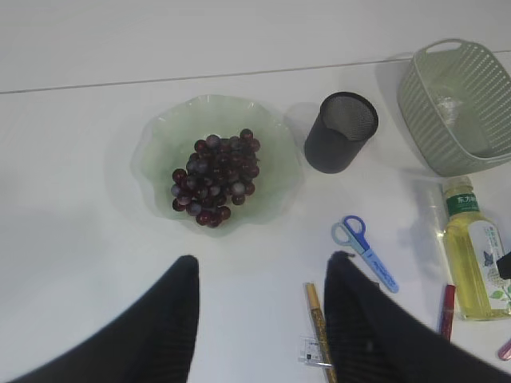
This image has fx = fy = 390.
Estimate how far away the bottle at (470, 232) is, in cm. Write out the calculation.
Physical size ~ 20.3 cm
Edges: (457, 177), (491, 318)
Size in the image = sqrt((491 - 457)**2 + (318 - 177)**2) = 145 px
Depth = focal length * physical size / size in the image = 390 * 20.3 / 145 = 54.6 cm
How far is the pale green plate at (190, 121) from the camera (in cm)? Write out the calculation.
Physical size ~ 21.4 cm
Edges: (152, 186), (293, 139)
Size in the image = sqrt((293 - 152)**2 + (186 - 139)**2) = 149 px
Depth = focal length * physical size / size in the image = 390 * 21.4 / 149 = 56.0 cm
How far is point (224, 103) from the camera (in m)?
0.596
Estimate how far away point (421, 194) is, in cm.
62.9
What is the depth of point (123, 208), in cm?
55.8
